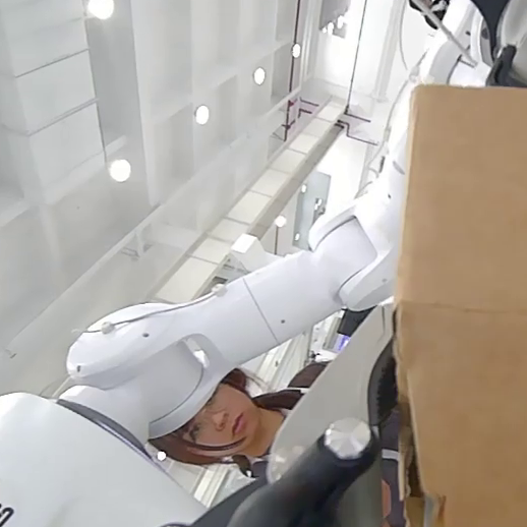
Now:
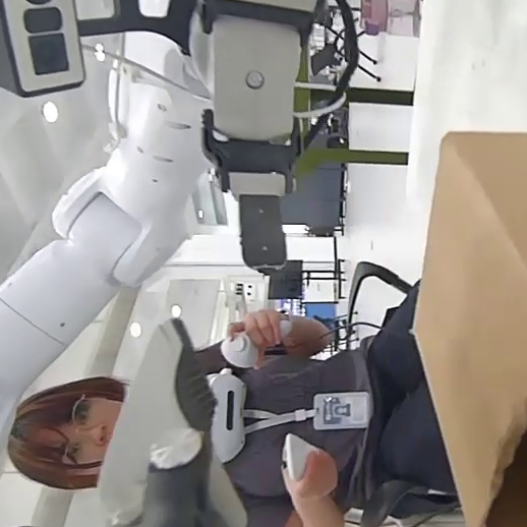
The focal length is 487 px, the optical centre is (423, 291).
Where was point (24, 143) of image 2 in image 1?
[172, 136]
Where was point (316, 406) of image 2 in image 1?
hidden
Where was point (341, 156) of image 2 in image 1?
hidden
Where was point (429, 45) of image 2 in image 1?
out of view
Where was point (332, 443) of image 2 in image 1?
hidden
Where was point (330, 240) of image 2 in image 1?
hidden
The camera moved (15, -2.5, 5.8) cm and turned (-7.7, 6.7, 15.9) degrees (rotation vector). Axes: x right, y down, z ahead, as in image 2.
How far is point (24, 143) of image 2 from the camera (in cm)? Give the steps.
Match in image 1: (172, 136)
Lens distortion: too large to triangulate
Estimated depth ≈ 495.2 cm
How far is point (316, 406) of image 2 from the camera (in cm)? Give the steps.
Match in image 1: hidden, so can't triangulate
Estimated depth ≈ 88.7 cm
